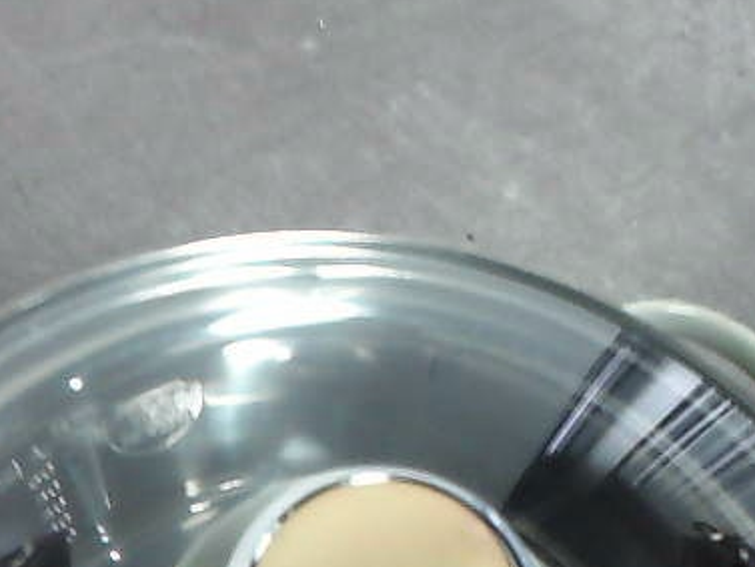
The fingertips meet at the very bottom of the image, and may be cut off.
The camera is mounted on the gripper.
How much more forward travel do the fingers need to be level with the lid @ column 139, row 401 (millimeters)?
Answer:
Approx. 97 millimeters.
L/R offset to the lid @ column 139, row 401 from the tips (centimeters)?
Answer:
Approximately 6.0 centimeters left.
